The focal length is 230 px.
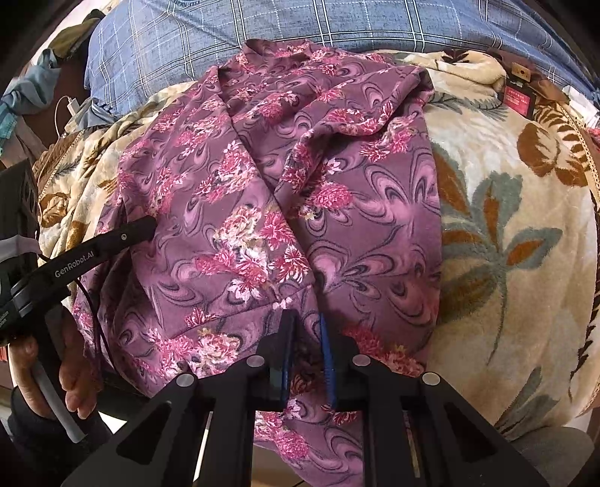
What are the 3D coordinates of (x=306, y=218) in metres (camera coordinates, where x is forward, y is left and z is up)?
(0.147, -0.002, 0.024)

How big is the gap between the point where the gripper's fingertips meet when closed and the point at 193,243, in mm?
91

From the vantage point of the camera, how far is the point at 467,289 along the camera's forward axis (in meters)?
0.110

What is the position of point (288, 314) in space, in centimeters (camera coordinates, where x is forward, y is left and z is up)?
(11.2, 0.7, -2.9)

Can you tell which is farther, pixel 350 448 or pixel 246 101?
pixel 246 101

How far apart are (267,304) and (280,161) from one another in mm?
104

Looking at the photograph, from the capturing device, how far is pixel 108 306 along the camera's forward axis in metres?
0.148

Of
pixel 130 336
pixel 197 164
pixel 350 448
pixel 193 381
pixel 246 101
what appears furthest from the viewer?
pixel 246 101

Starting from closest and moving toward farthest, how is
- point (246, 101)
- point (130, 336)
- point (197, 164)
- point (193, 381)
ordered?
point (193, 381)
point (130, 336)
point (197, 164)
point (246, 101)

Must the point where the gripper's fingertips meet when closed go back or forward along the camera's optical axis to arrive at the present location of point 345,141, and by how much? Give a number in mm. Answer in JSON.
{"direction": "forward", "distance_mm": 28}

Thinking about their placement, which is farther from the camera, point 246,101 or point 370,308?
point 246,101

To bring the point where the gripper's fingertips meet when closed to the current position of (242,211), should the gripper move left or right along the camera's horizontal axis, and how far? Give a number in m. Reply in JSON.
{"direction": "left", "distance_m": 0.039}

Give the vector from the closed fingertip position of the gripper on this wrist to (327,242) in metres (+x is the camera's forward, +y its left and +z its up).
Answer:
(0.009, -0.014, 0.044)

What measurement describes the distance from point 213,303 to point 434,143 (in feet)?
0.646

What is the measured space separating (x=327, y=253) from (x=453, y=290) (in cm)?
8.0

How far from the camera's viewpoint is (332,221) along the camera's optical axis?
0.143 metres

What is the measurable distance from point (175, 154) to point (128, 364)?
0.676 ft

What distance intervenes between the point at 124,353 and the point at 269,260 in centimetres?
15.1

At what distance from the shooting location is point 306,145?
14.0 centimetres

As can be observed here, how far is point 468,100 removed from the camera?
18.2cm

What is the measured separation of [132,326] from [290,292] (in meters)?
0.136

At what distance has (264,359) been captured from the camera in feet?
0.264

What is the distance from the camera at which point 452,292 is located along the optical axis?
11.2 cm

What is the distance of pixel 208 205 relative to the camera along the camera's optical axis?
0.150 metres

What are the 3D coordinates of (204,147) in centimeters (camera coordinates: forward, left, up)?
(18.1, 9.1, 9.9)

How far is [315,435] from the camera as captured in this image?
0.334 feet

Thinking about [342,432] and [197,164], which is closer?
[342,432]
